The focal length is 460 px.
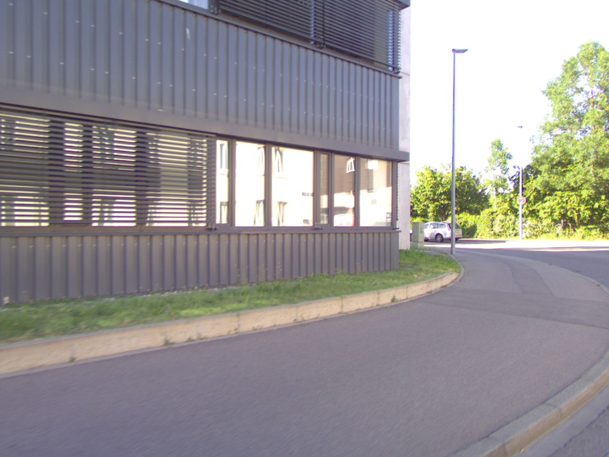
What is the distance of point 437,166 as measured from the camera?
1678 inches

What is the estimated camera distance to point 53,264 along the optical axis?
594cm

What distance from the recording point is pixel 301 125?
9.06 metres

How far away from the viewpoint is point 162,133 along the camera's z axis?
7.17 meters

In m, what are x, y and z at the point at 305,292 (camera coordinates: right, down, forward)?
(0.00, 0.95, 7.05)

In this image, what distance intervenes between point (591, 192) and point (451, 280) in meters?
28.7

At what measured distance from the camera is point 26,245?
18.8 feet

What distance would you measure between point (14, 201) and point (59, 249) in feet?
2.79

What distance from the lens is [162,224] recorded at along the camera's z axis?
7091 millimetres

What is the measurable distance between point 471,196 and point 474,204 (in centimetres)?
228

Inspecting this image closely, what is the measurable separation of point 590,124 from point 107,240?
3510 centimetres

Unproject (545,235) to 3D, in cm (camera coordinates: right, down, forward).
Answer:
(1848, 48, 3749)

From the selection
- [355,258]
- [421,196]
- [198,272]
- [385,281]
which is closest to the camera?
[198,272]

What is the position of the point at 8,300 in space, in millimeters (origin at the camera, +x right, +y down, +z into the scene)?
(-3847, 907, 5616)

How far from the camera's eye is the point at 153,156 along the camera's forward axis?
6.82m

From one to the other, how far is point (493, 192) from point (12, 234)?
125 ft

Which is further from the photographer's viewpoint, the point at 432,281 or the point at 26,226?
the point at 432,281

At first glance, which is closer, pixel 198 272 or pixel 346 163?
pixel 198 272

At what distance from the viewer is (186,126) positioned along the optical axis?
7107mm

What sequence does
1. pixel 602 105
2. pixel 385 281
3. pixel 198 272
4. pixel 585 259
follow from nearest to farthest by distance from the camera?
pixel 198 272 → pixel 385 281 → pixel 585 259 → pixel 602 105

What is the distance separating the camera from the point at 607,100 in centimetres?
3305

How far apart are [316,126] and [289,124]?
2.26 ft

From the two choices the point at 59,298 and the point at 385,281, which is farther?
the point at 385,281
